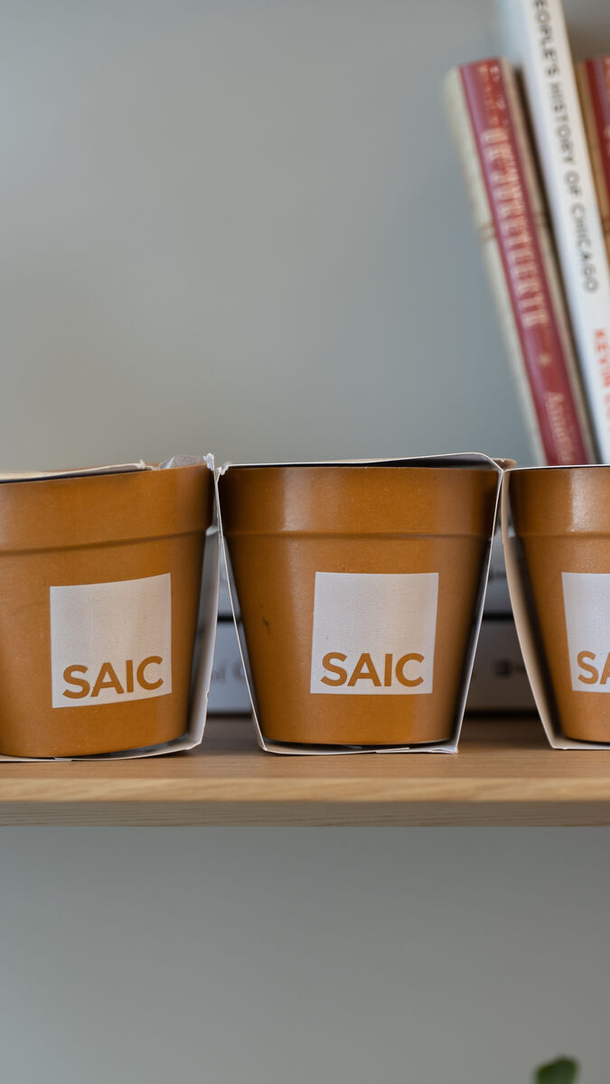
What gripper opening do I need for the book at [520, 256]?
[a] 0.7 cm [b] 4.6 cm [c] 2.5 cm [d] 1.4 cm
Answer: [c]
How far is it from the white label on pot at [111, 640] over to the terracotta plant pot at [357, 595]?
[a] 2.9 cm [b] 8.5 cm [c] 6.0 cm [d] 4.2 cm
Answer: [b]
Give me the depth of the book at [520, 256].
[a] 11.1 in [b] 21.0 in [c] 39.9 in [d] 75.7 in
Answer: [b]
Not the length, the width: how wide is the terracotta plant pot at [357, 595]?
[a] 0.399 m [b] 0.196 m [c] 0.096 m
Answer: [c]
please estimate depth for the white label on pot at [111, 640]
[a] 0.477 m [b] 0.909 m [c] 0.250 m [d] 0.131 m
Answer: [a]
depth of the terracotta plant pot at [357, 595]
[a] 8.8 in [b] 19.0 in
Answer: [b]
